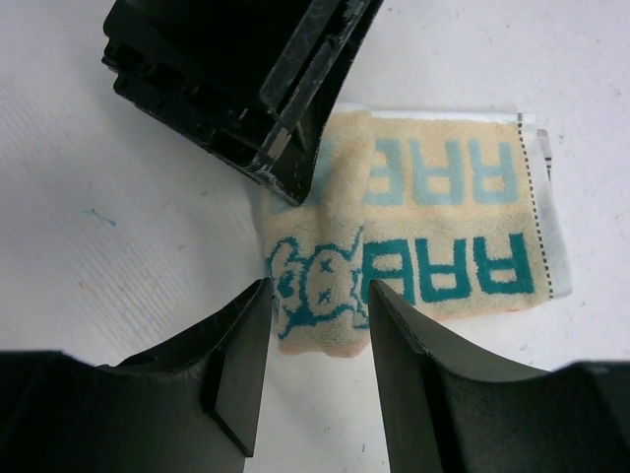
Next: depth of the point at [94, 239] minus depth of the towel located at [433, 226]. -3.9 cm
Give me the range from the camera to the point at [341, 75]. 15.2 cm
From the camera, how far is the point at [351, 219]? 20.3 cm
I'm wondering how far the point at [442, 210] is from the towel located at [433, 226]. 1.1 cm
